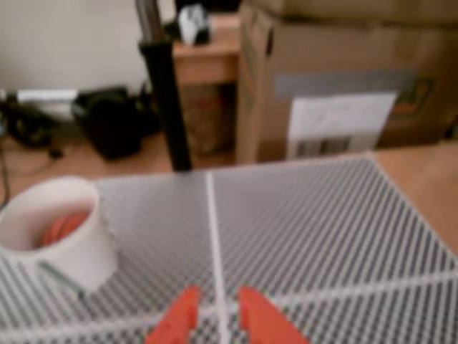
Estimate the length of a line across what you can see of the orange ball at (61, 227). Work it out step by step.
Real size ≈ 5.5 cm
Opposite edges: (40, 245), (81, 212)
Size in the image = √((81 - 40)² + (245 - 212)²) = 53 px
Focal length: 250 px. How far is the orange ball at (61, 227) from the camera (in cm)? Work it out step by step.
Depth = focal length × real size / size in the image = 250 × 5.5 / 53 = 25.9 cm
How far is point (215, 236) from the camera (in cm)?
30.4
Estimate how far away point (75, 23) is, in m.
1.031
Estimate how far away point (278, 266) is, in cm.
27.5
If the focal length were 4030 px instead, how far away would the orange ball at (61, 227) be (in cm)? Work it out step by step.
Depth = focal length × real size / size in the image = 4030 × 5.5 / 53 = 418.2 cm
